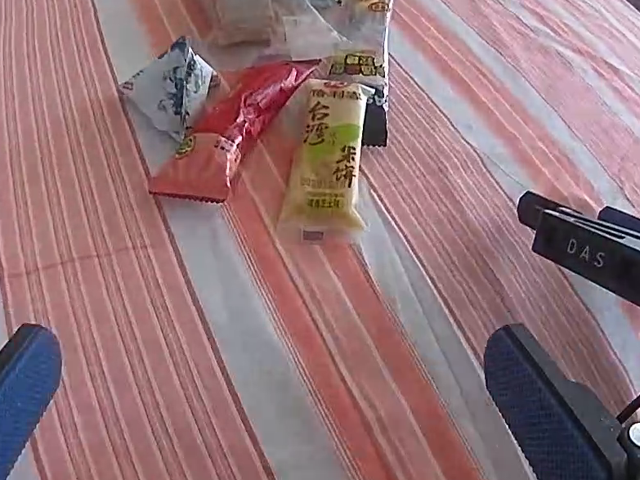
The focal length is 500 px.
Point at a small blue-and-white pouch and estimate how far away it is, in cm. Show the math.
Pixel: (171, 91)
Endpoints: (143, 119), (208, 63)
Span in pixels = sqrt((208 - 143)**2 + (119 - 63)**2) = 86 px
Actual span ~ 4.6 cm
Depth = focal length * actual span / span in pixels = 500 * 4.6 / 86 = 26.7 cm
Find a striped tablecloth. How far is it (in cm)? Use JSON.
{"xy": [116, 439], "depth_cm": 16.6}
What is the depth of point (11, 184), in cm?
23.2
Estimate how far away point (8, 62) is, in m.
0.29
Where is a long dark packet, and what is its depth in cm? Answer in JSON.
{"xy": [365, 47], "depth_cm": 32.5}
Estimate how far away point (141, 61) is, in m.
0.30
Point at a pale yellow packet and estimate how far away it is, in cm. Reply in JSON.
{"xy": [326, 167], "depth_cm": 24.7}
